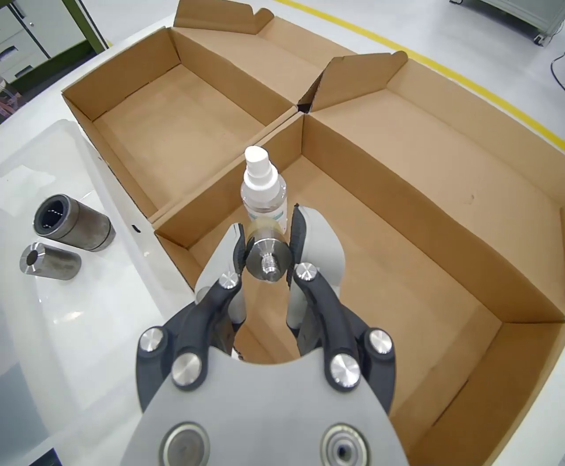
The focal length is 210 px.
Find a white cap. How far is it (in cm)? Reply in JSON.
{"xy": [261, 175], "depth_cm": 14.7}
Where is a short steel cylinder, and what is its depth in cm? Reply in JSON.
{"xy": [62, 219], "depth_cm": 21.7}
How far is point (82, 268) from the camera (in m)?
0.270
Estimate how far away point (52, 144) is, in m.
0.243
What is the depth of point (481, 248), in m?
0.176
